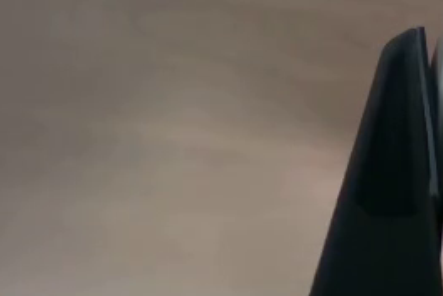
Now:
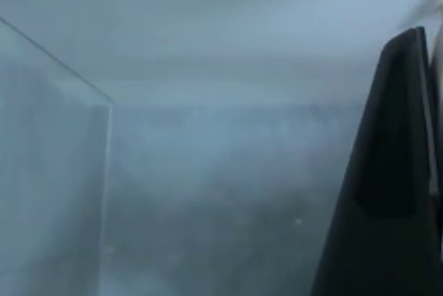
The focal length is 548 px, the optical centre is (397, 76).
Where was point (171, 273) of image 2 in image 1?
out of view
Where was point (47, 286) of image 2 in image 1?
out of view
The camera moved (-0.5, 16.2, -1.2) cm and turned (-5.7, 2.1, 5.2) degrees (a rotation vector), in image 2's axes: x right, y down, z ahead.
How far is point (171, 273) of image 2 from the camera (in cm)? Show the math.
In image 1: out of view, so can't triangulate
Estimated depth ≈ 84.3 cm
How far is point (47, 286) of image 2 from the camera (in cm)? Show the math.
In image 1: out of view, so can't triangulate
Estimated depth ≈ 66.5 cm
